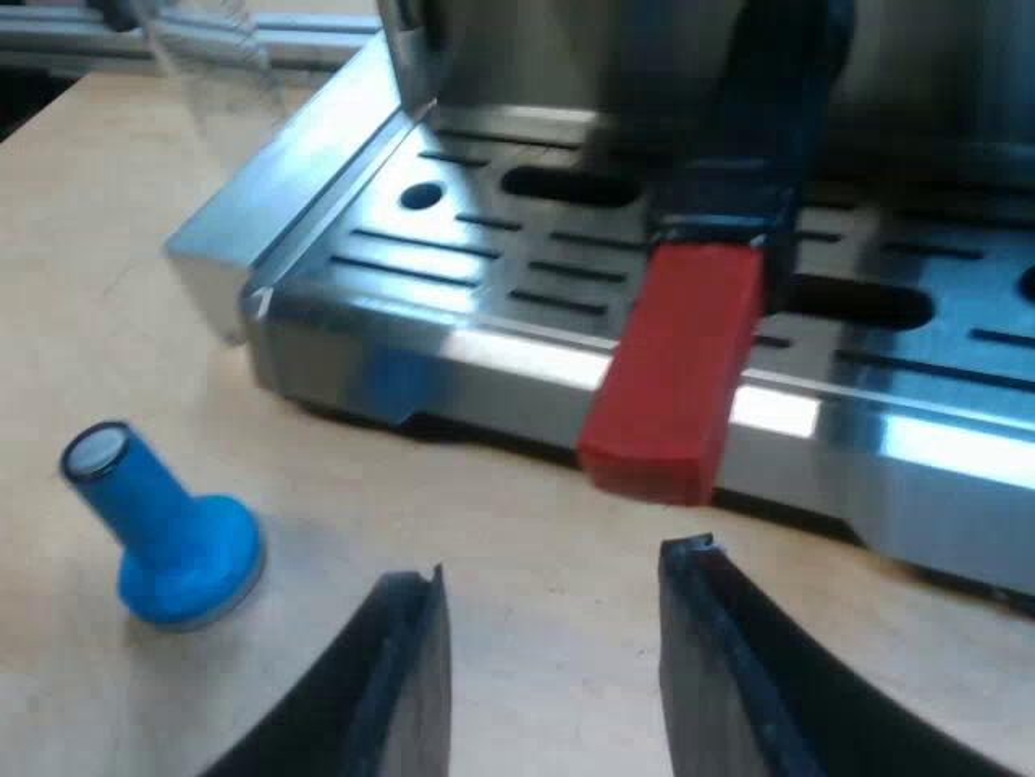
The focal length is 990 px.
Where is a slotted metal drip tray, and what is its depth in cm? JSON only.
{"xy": [485, 275], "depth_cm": 34.0}
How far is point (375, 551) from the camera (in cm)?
34.5
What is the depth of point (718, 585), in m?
0.114
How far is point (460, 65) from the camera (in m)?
0.402
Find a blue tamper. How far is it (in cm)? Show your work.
Pixel: (162, 534)
Edge pixels: (125, 423), (216, 616)
Size in pixels = √((216 − 125)² + (616 − 423)²) = 213 px
Real size ≈ 7.3 cm
Distance from the camera = focal length × real size ÷ size in pixels = 990 × 7.3 ÷ 213 = 33.9 cm
